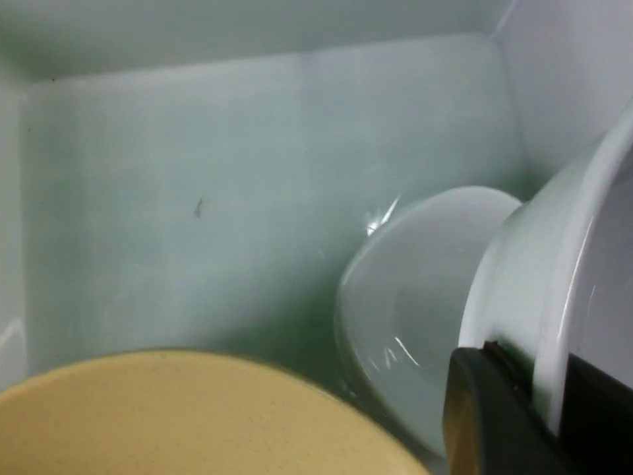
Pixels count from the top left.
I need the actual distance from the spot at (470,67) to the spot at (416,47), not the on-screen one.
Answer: 3.9 cm
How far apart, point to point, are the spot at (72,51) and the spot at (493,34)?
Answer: 28.0 cm
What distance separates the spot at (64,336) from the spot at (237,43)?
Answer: 21.9 cm
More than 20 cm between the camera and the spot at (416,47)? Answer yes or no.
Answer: yes
